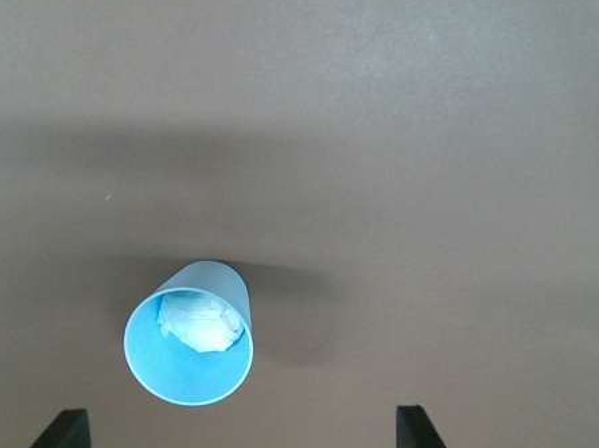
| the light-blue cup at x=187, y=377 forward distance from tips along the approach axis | 166 millimetres |
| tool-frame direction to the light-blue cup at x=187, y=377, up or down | down |
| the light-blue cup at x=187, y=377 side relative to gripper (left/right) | left |
